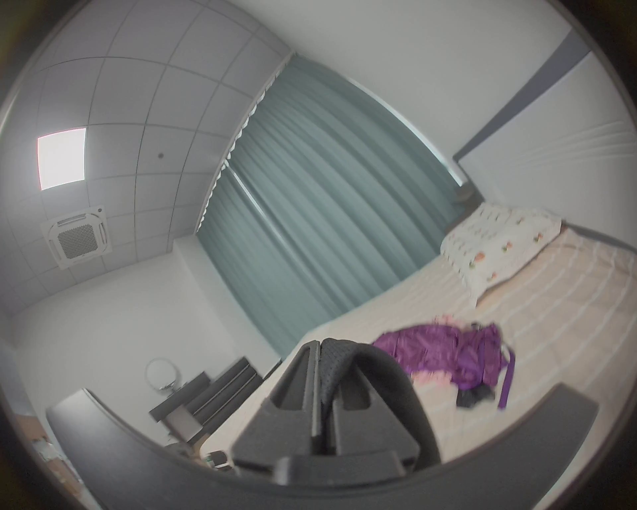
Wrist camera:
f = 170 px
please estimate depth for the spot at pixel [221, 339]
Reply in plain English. Maybe 2.50 m.
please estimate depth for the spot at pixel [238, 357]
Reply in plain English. Maybe 2.43 m.
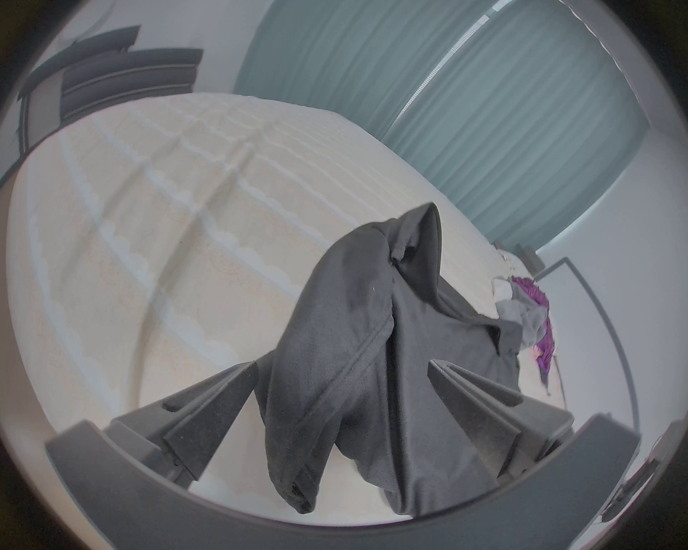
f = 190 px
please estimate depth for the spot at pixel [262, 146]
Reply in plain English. Maybe 0.26 m.
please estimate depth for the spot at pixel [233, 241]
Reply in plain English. Maybe 0.15 m.
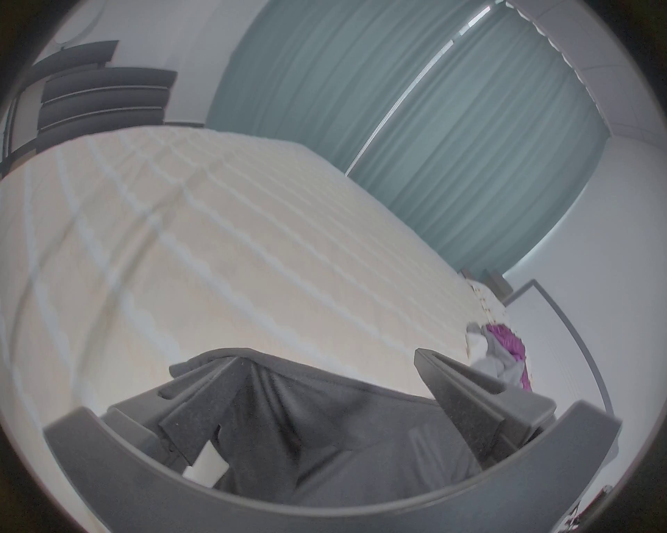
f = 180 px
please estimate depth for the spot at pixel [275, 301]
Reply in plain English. Maybe 0.19 m.
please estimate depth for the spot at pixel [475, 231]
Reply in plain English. Maybe 1.24 m.
